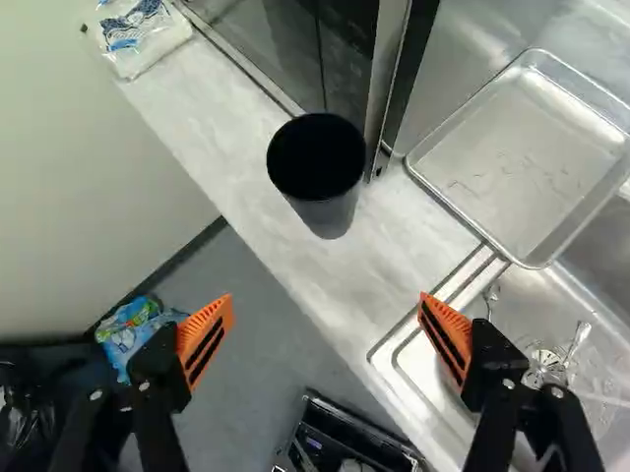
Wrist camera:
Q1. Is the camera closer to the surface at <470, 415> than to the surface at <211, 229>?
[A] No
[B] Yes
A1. [B] Yes

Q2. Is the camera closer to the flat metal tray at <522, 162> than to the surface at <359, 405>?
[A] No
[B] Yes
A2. [B] Yes

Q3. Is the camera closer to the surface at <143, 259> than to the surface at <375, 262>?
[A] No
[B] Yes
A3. [A] No

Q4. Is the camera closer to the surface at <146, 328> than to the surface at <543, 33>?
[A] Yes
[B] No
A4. [B] No

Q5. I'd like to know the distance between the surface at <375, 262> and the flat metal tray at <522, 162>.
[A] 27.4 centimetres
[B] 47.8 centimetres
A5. [A] 27.4 centimetres

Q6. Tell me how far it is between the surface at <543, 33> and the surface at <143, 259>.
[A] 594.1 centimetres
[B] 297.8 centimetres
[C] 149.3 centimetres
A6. [C] 149.3 centimetres

